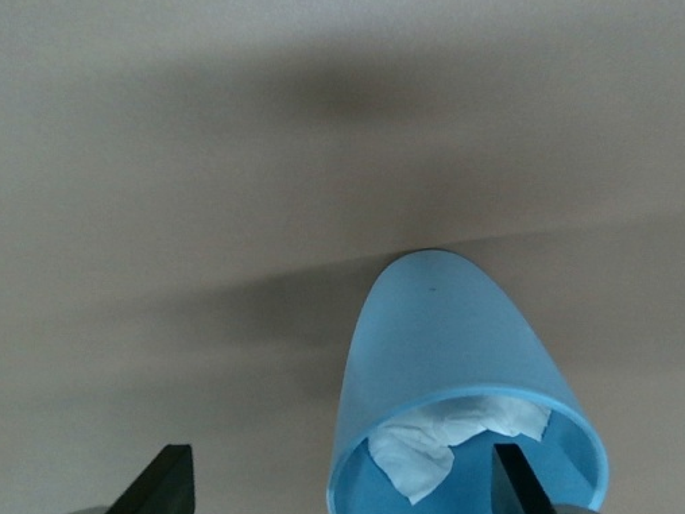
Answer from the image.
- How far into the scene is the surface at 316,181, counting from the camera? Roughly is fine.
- Around 21 centimetres.
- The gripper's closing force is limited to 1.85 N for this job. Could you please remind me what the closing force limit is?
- The closing force limit is 1.85 N.
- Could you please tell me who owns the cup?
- I'm sorry, but the photo can't show who owns the cup.
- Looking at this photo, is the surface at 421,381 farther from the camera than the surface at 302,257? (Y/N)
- N.
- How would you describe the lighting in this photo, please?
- Dim, with soft shadows
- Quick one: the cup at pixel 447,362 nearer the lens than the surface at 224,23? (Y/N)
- Y.
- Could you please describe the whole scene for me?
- A light blue cup lies on its side on a plain greyish-beige surface, with a crumpled white tissue or cloth inside it. Two dark gripper fingertips show at the bottom edge, one of them in front of the cup's opening. Soft shadows fall across the surface.
